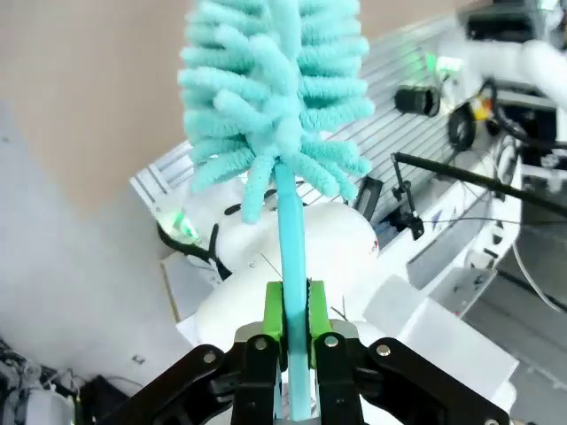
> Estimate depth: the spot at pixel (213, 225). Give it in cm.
~56 cm
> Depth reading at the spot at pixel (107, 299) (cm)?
~131 cm
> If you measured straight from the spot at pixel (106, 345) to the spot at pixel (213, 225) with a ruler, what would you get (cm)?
~130 cm
